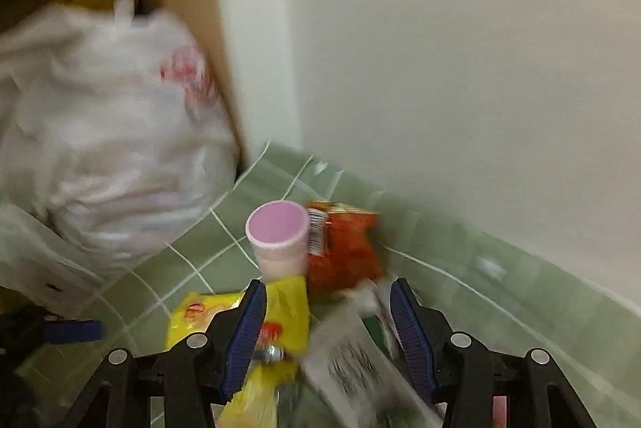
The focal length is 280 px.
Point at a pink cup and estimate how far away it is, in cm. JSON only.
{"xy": [278, 226], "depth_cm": 20.5}
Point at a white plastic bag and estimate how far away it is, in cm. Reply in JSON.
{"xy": [115, 146], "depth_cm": 14.8}
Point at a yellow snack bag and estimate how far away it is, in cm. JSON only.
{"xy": [285, 326], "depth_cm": 17.8}
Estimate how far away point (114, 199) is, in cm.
16.7
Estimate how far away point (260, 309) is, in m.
0.104
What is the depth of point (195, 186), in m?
0.205
